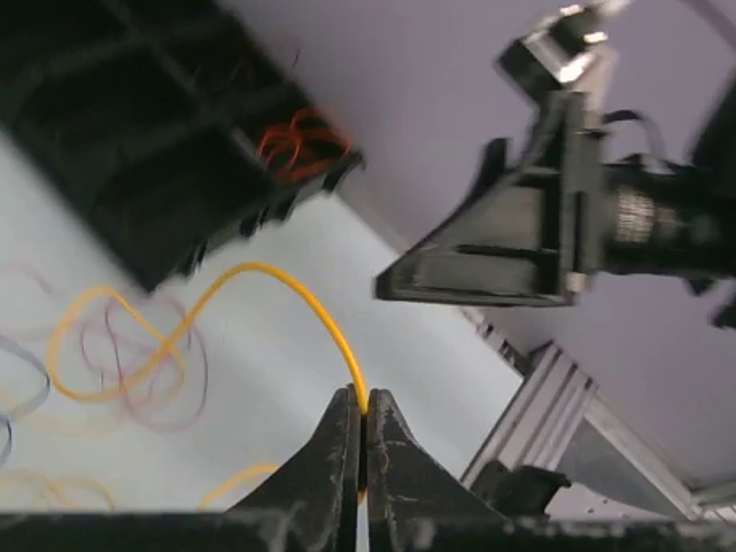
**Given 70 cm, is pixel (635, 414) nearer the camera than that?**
No.

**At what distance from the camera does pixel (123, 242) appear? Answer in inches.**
It's about 25.2 in away.

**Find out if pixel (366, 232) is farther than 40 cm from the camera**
Yes.

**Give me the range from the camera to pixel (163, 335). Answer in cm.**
Maybe 64.9 cm.

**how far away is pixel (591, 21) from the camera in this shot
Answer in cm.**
I'd estimate 33.9 cm.

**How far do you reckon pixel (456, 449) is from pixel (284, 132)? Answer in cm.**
roughly 45.0 cm

